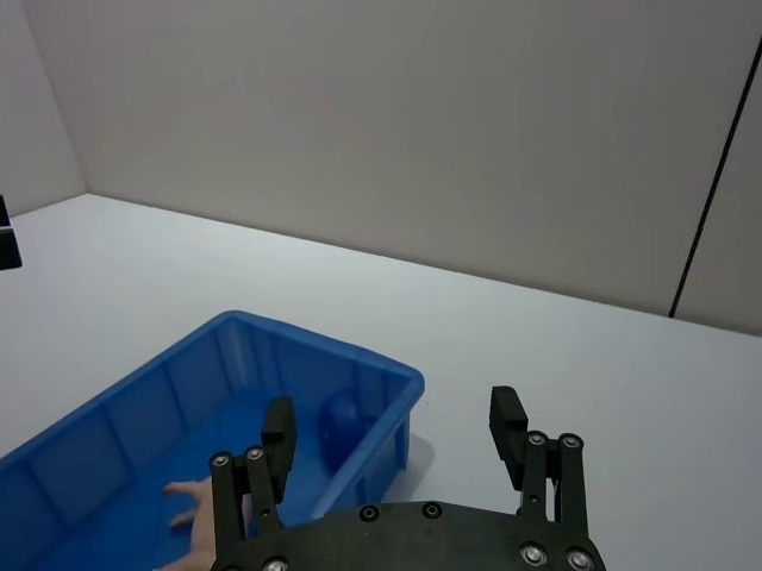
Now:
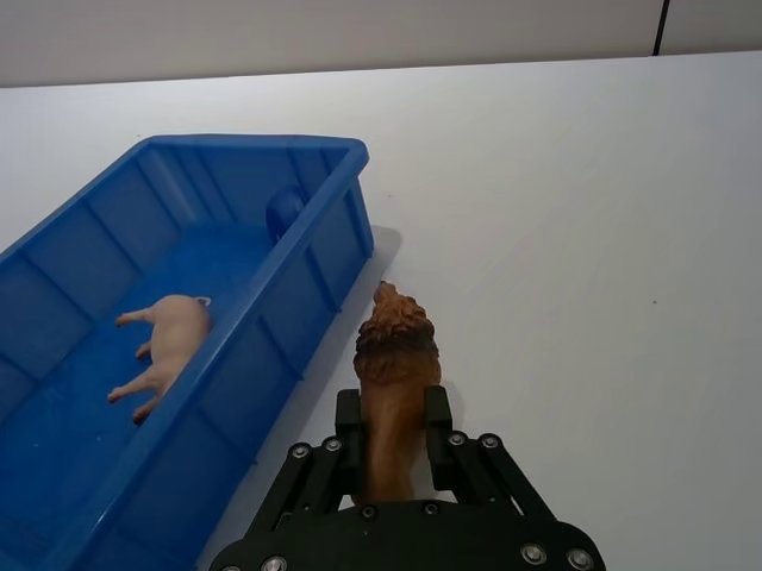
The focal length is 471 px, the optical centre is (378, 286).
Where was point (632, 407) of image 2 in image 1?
out of view
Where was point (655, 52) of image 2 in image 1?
[671, 314]
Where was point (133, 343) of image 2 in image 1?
[170, 510]
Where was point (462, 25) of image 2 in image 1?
[508, 252]
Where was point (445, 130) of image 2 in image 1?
[483, 346]
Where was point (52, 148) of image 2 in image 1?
[125, 268]
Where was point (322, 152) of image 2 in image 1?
[384, 373]
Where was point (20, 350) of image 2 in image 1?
[67, 498]
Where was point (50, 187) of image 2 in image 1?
[116, 308]
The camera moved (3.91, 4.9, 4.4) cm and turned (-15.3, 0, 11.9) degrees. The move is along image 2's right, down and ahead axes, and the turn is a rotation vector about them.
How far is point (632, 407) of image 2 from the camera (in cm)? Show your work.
Match in image 1: out of view, so can't triangulate
Depth by eye ≈ 20.3 cm
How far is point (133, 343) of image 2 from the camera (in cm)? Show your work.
Match in image 1: (170, 510)
Lens distortion: small
With the camera's turn undone = (170, 510) rotated by (15.3, 0, -11.9) degrees = (223, 404)
Parallax in x = 223 - 133 = 90 px
Pixels from centre = 223 - 378 = -155 px
Depth = (focal length × move right - pixels from centre × move ahead) / parallax = (471 × 3.91 - (-155) × 4.4) / 90 = (1841.61 - (-682)) / 90 = 2523.61 / 90 = 28.0 cm
